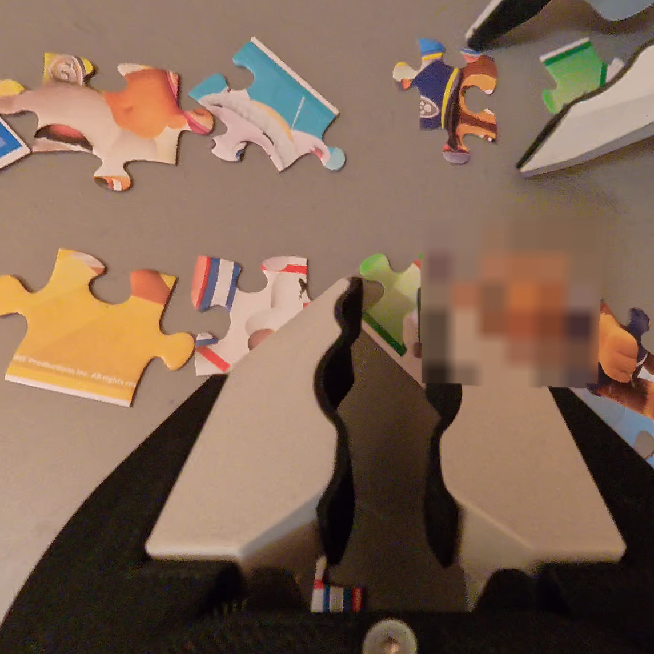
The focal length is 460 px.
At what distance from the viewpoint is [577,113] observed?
0.14 metres

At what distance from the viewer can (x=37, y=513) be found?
5.27 inches

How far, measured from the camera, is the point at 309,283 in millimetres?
155

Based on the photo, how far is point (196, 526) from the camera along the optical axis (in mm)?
70

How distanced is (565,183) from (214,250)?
0.14m

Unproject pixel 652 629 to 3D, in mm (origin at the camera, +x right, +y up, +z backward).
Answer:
(39, -37, -49)

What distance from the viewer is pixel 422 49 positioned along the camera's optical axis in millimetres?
178

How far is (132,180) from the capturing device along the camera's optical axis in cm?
15.4

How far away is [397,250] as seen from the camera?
0.16 metres

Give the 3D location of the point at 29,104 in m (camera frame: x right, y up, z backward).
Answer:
(-0.086, 0.066, -0.154)

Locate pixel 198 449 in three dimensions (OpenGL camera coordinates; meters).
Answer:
(-0.021, -0.021, -0.083)

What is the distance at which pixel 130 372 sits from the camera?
0.470ft

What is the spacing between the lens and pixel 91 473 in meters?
0.14
